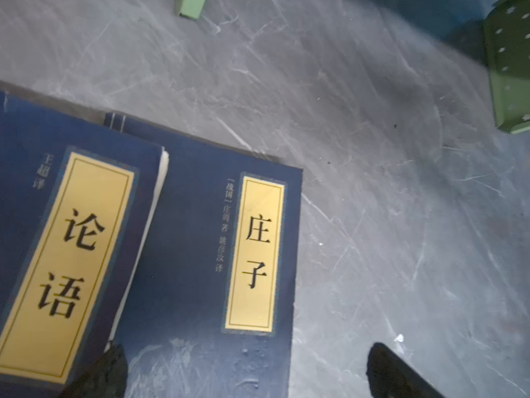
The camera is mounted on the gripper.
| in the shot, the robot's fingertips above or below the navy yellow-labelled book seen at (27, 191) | Below. |
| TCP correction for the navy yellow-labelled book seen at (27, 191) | Left: 10 cm; up: 4 cm. |
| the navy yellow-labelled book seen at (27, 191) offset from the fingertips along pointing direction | 5 cm. |
